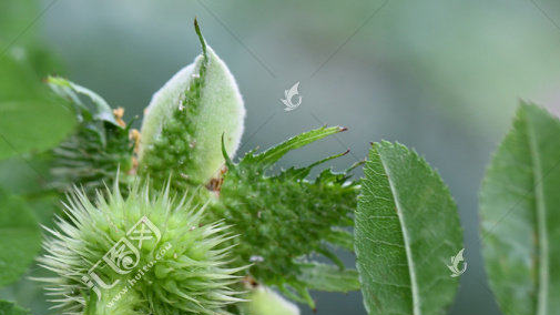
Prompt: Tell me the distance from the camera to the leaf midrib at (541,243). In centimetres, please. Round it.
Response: 9

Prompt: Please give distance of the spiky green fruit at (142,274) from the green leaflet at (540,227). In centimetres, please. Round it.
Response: 4

